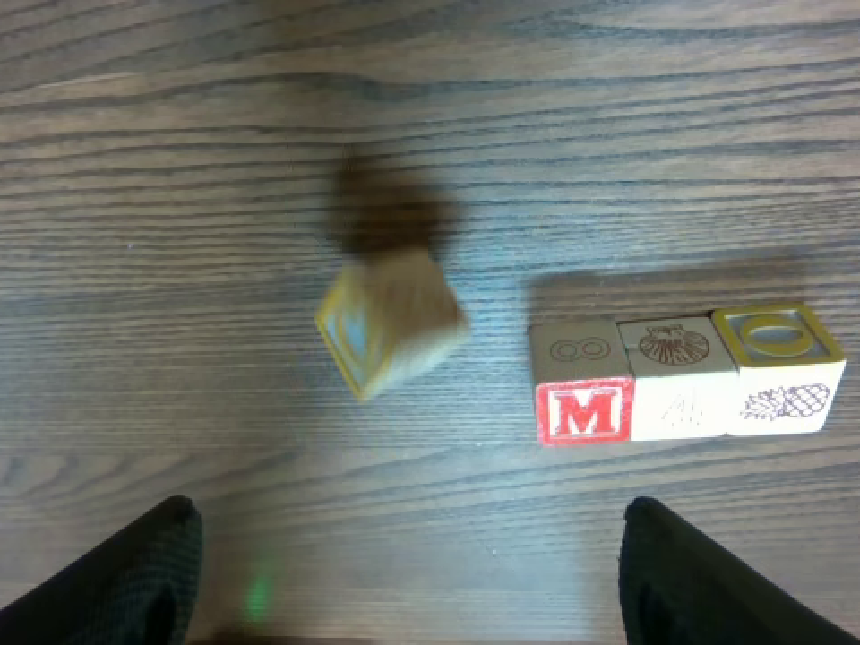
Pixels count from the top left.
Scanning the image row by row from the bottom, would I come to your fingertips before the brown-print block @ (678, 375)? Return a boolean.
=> True.
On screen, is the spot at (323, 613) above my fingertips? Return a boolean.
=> False.
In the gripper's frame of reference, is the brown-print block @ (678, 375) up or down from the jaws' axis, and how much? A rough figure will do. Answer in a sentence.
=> You'd move 0.02 meters down.
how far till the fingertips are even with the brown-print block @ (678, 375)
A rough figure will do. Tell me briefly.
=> Estimated 0.08 meters.
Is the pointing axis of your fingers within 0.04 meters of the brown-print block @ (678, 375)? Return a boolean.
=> False
